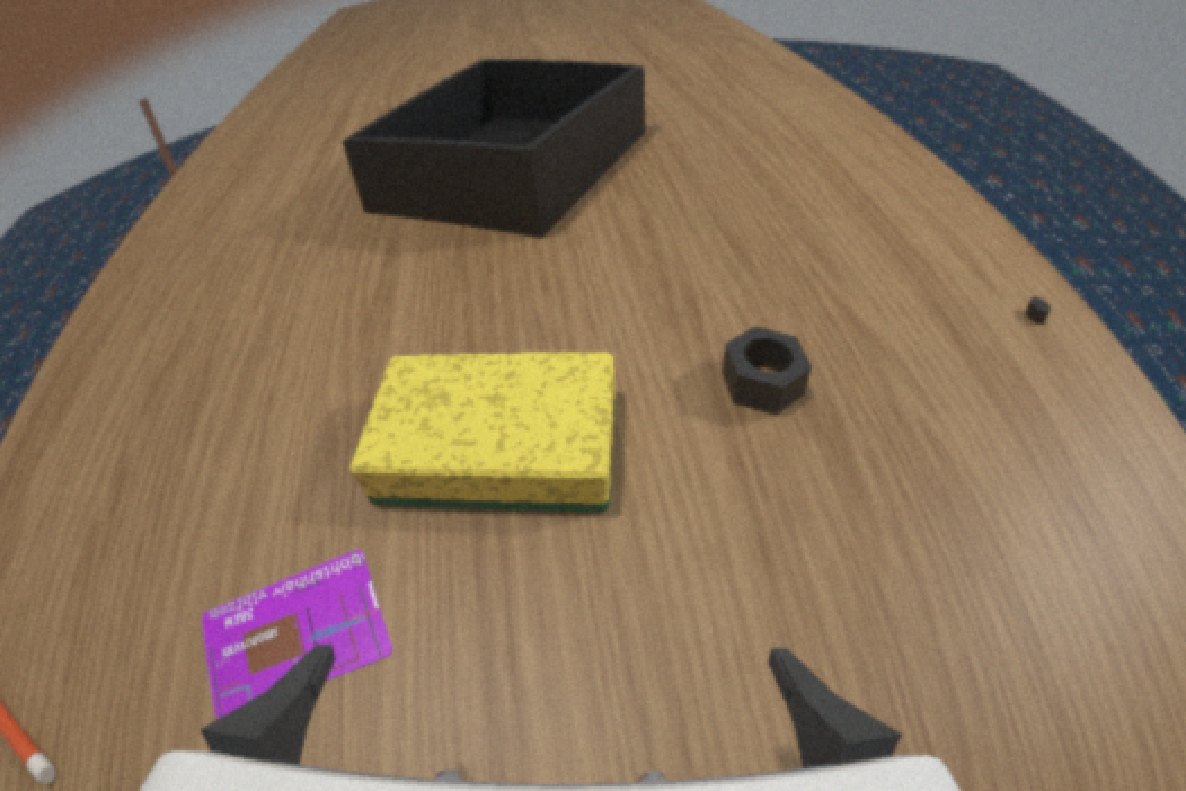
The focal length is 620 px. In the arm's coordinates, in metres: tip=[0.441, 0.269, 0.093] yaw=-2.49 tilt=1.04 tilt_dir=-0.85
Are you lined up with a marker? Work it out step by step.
Marker: at (10, 729)
Spot straight below the gripper: (575, 731)
Offset right in the picture ≈ -0.278 m
Offset up in the picture ≈ -0.035 m
Picture right, in the arm's axes = (cos(yaw), sin(yaw)) = (cos(-2.49), sin(-2.49)) = (-0.795, -0.606)
Picture up, in the arm's axes = (-sin(yaw), cos(yaw)) = (0.606, -0.795)
Move = offset right · picture right + offset up · picture up = -0.278 · (-0.795, -0.606) + (-0.035) · (0.606, -0.795) = (0.200, 0.196) m
Goal = tip + move = (0.441, 0.269) + (0.200, 0.196) = (0.641, 0.465) m
Length of the move = √(0.200² + 0.196²) = 0.280 m
Lined up (within 0.02 m)? 0.280 ≥ 0.02, so no
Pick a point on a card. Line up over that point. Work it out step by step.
Card: at (291, 627)
Spot straight below the gripper: (575, 731)
Offset right in the picture ≈ -0.120 m
Offset up in the picture ≈ 0.040 m
Picture right, in the arm's axes = (cos(yaw), sin(yaw)) = (cos(-2.49), sin(-2.49)) = (-0.795, -0.606)
Picture up, in the arm's axes = (-sin(yaw), cos(yaw)) = (0.606, -0.795)
Move = offset right · picture right + offset up · picture up = -0.120 · (-0.795, -0.606) + 0.040 · (0.606, -0.795) = (0.120, 0.041) m
Goal = tip + move = (0.441, 0.269) + (0.120, 0.041) = (0.561, 0.310) m
Length of the move = √(0.120² + 0.041²) = 0.127 m
Lined up before moving (within 0.02 m)? 0.127 ≥ 0.02, so no
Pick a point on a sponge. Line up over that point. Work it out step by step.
Sponge: at (490, 433)
Spot straight below the gripper: (575, 731)
Offset right in the picture ≈ -0.033 m
Offset up in the picture ≈ 0.118 m
Picture right, in the arm's axes = (cos(yaw), sin(yaw)) = (cos(-2.49), sin(-2.49)) = (-0.795, -0.606)
Picture up, in the arm's axes = (-sin(yaw), cos(yaw)) = (0.606, -0.795)
Move = offset right · picture right + offset up · picture up = -0.033 · (-0.795, -0.606) + 0.118 · (0.606, -0.795) = (0.098, -0.074) m
Goal = tip + move = (0.441, 0.269) + (0.098, -0.074) = (0.539, 0.195) m
Length of the move = √(0.098² + (-0.074)²) = 0.123 m
Lined up before moving (within 0.02 m)? 0.123 ≥ 0.02, so no
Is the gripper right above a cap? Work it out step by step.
Cap: at (1038, 309)
Spot straight below the gripper: (575, 731)
Offset right in the picture ≈ 0.307 m
Offset up in the picture ≈ 0.218 m
Picture right, in the arm's axes = (cos(yaw), sin(yaw)) = (cos(-2.49), sin(-2.49)) = (-0.795, -0.606)
Picture up, in the arm's axes = (-sin(yaw), cos(yaw)) = (0.606, -0.795)
Move = offset right · picture right + offset up · picture up = 0.307 · (-0.795, -0.606) + 0.218 · (0.606, -0.795) = (-0.112, -0.359) m
Goal = tip + move = (0.441, 0.269) + (-0.112, -0.359) = (0.329, -0.090) m
Length of the move = √((-0.112)² + (-0.359)²) = 0.376 m
Lined up (within 0.02 m)? 0.376 ≥ 0.02, so no
